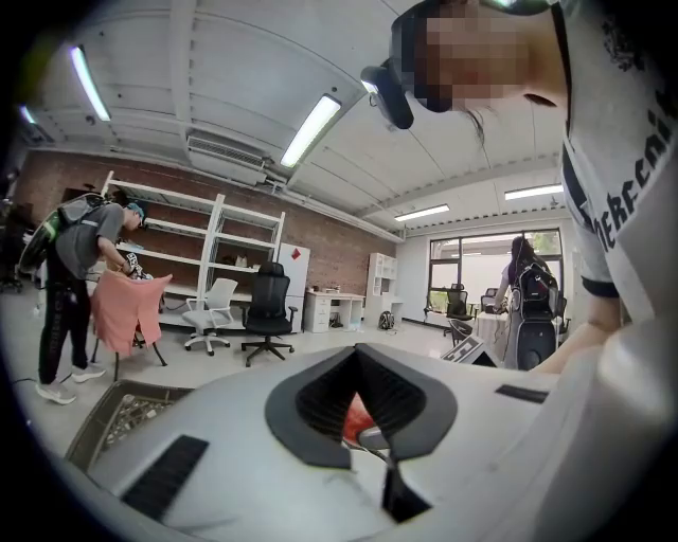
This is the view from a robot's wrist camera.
Point <300, 185> sits 2.90 m from the camera.
Weighing point <357, 303> against point <261, 217> for camera distance, the nearer is point <261, 217>.
The distance from the camera to point <274, 185> comes out to 2.32 m.
The distance from the camera to point <283, 197> comes out to 2.61 m.
From the viewpoint of this photo, point <325, 309> is 2.69 m away.
The depth of point <338, 326> is 3.03 m.
Point <338, 326> and point <274, 185> are 2.81 m apart.
Measured point to point, point <261, 217> and point <300, 185> are 1.29 m apart.
